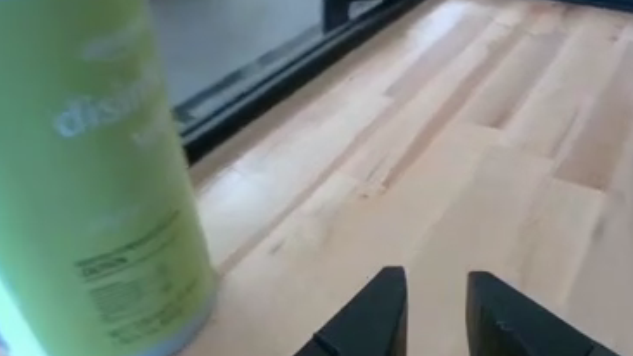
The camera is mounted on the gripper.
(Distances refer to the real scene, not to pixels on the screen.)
As the crow flies, the spot at pixel (x=498, y=261) to the spot at pixel (x=396, y=317) is 0.260 metres.
The extra depth of the spot at pixel (x=135, y=273) over the spot at pixel (x=396, y=317) is 0.167 metres.
Measured in 3D, the distance from the spot at pixel (x=85, y=50) to the spot at pixel (x=607, y=272) is 0.286 metres.
In camera coordinates, the spot at pixel (x=607, y=272) has a depth of 0.307 metres.
